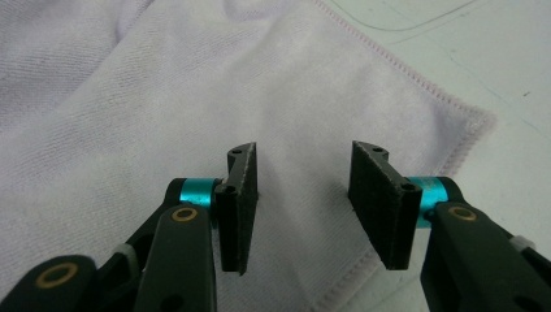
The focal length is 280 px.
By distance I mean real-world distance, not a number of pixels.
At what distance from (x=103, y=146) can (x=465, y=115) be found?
0.489 ft

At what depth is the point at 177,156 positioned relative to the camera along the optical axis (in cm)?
10.1

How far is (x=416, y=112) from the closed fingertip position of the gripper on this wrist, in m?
0.059

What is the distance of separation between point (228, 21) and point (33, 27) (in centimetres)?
9.4

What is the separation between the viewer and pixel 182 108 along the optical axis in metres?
0.110

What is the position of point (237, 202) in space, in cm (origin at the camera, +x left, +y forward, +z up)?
(0.9, 6.6, -1.1)

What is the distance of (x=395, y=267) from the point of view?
0.226ft

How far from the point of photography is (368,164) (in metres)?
0.079

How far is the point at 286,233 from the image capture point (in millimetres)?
89

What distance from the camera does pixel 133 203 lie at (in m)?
0.094

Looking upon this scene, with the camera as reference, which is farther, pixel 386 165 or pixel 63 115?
pixel 63 115

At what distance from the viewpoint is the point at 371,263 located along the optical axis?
0.268 ft

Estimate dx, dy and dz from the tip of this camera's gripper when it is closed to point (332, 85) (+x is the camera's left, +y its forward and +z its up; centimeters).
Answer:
(-1.6, 1.2, 3.8)

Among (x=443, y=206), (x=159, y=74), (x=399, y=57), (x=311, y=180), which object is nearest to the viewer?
(x=443, y=206)

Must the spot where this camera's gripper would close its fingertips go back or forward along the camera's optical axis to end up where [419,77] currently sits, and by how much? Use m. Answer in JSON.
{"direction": "forward", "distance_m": 0.022}

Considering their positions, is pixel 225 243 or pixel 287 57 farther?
pixel 287 57

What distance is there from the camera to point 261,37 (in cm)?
14.4

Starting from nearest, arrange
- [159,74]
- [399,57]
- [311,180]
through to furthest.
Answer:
[311,180] < [159,74] < [399,57]

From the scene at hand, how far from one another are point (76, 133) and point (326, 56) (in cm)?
11.4

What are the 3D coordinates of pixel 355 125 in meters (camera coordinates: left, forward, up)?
(-0.030, 0.107, 0.011)

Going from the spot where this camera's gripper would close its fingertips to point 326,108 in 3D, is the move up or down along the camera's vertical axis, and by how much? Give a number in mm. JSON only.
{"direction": "up", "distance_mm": 25}

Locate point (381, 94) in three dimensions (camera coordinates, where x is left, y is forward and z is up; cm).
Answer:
(-4.7, 12.4, 2.7)

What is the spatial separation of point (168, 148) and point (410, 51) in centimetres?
12.5

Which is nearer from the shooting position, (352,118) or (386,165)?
(386,165)

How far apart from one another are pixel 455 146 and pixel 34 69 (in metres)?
0.176

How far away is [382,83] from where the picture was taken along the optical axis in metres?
0.133
